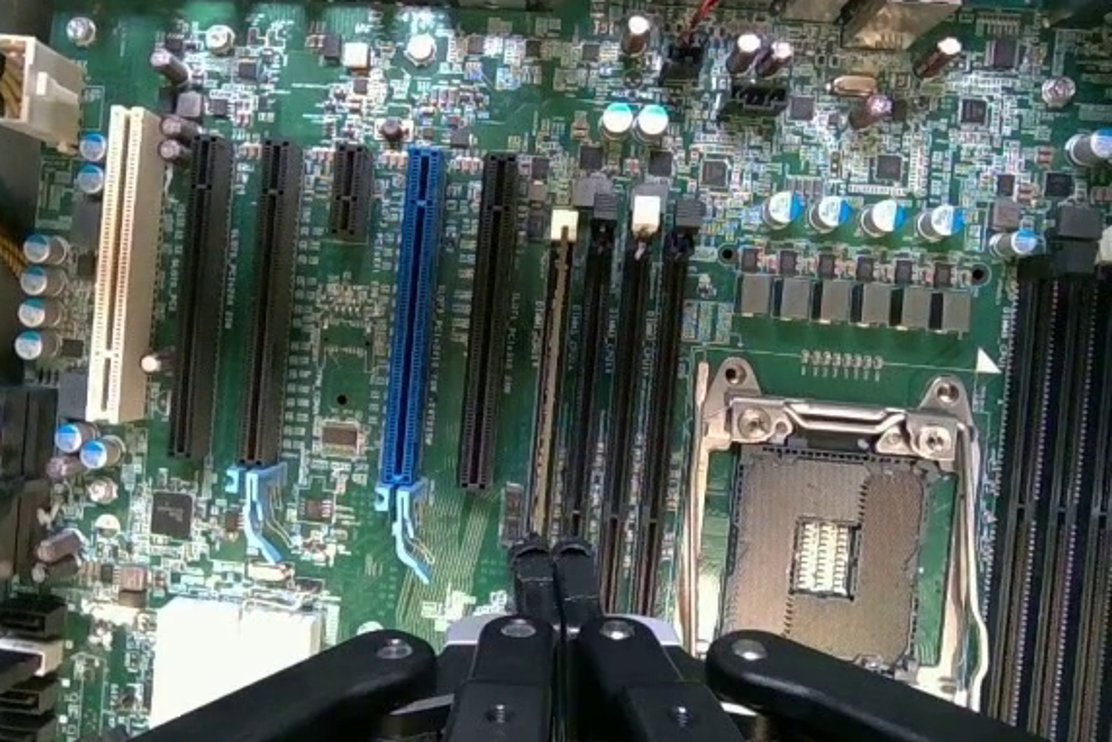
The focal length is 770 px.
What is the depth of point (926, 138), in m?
0.203
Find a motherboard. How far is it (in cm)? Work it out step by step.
Location: (406, 290)
Edge pixels: (32, 362), (1012, 322)
Apparent size = sqrt((1012 - 32)^2 + (362 - 322)^2) = 981 px
Real size ≈ 27.3 cm
Distance = focal length * real size / apparent size = 770 * 27.3 / 981 = 21.4 cm
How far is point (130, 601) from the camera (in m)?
0.220
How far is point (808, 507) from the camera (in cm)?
20.3
